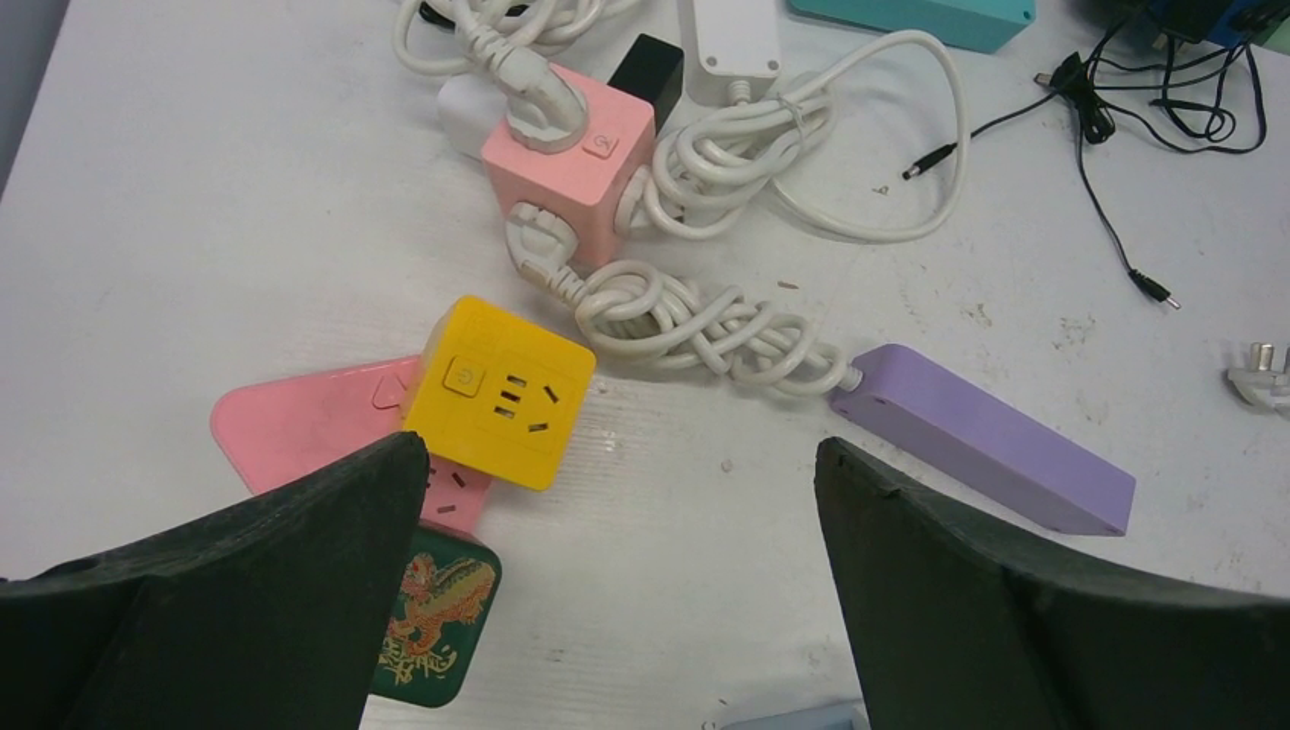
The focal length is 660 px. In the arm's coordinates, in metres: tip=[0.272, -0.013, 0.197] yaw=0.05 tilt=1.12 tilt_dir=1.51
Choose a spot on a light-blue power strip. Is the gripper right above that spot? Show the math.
Light-blue power strip: at (983, 29)
Going straight down, the gripper lands at: (554, 488)
Gap right in the image ≈ 0.262 m
Gap up in the image ≈ 0.295 m
Image right, in the arm's axes = (cos(yaw), sin(yaw)) = (cos(0.05), sin(0.05)) = (0.999, 0.050)
Image up, in the arm's axes = (-sin(yaw), cos(yaw)) = (-0.050, 0.999)
Move = gap right * image right + gap up * image up = 0.262 * (0.999, 0.050) + 0.295 * (-0.050, 0.999) = (0.247, 0.308) m
New position = tip + move = (0.272, -0.013) + (0.247, 0.308) = (0.519, 0.295) m
Distance to move = sqrt(0.247^2 + 0.308^2) = 0.395 m
Lined up (within 0.02 m)? 0.395 >= 0.02, so no
